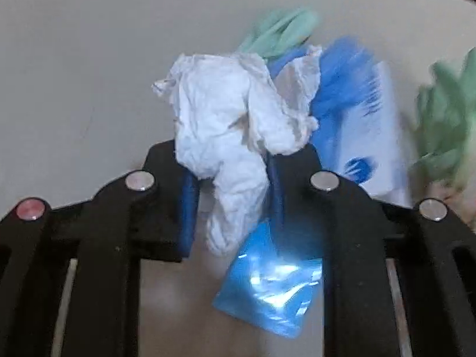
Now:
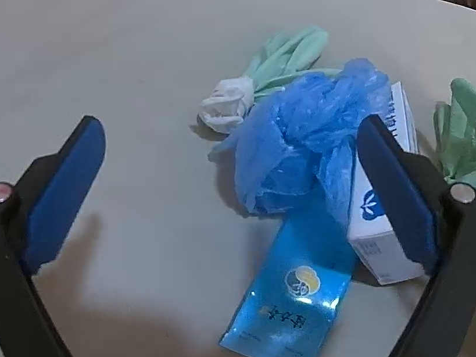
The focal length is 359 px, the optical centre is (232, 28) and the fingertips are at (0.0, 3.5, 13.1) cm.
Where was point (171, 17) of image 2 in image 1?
out of view
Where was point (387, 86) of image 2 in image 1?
[371, 63]
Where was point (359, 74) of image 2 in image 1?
[346, 49]
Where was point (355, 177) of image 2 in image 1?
[338, 146]
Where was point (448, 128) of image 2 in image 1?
[431, 109]
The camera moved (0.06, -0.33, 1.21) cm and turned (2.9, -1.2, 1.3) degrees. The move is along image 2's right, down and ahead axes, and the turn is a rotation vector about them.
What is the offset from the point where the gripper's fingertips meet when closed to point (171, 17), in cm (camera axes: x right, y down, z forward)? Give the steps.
In image 1: out of view, so can't triangulate
Depth ≈ 38.0 cm
Right of the camera = (x − centre x) × depth / focal length = (171 − 232) × 38.0 / 359 = -6.5 cm
Down from the camera = (y − centre y) × depth / focal length = (17 − 28) × 38.0 / 359 = -1.2 cm
From the fingertips = (right, down, depth) − fingertips = (-6.5, -1.2, 38.0) − (0.0, 3.5, 13.1) = (-6.5, -4.7, 24.9) cm
Between the fingers? no
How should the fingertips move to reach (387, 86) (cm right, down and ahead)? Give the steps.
In image 1: (371, 63)
Lens distortion: too large to triangulate
Depth ≈ 16.9 cm
Right of the camera ≈ 7.9 cm
Down from the camera ≈ 3.0 cm
From the fingertips = (right, down, depth) − fingertips = (7.9, 3.0, 16.9) − (0.0, 3.5, 13.1) = (7.9, -0.5, 3.8) cm
Between the fingers? no
